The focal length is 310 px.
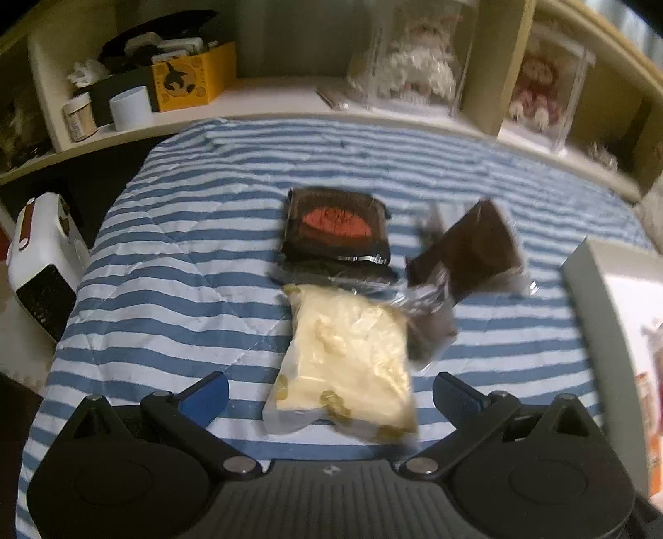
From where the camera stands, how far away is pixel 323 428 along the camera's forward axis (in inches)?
6.30

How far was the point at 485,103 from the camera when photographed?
356 millimetres

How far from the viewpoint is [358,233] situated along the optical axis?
0.20 m

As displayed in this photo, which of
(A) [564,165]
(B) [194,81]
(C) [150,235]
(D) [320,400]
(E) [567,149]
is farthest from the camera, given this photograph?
(E) [567,149]

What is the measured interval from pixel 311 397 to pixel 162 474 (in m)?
0.10

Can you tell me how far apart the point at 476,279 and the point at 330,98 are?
374mm

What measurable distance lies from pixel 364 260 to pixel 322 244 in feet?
0.09

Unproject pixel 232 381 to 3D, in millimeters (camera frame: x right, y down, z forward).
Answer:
(-55, 45, 165)

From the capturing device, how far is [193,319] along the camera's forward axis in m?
0.18

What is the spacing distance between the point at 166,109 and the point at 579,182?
707mm

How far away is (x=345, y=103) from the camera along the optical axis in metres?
0.38

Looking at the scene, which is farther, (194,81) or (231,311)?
(194,81)

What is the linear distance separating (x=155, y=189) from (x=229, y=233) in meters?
0.12

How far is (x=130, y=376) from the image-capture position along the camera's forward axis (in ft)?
0.49

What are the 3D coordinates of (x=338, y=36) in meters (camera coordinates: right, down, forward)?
(0.017, -0.545, 0.459)

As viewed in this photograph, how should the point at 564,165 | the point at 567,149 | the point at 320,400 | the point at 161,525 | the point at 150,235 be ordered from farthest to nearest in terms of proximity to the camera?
the point at 567,149 > the point at 564,165 > the point at 150,235 > the point at 320,400 > the point at 161,525

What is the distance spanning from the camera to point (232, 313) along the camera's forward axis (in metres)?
0.19

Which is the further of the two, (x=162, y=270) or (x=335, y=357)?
(x=162, y=270)

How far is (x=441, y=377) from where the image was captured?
0.426ft

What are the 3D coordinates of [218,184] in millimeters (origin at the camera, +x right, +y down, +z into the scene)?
(-102, -108, 255)

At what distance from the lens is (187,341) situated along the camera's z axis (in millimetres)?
172

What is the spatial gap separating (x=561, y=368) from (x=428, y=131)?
13.63 inches

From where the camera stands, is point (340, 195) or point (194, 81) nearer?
point (340, 195)
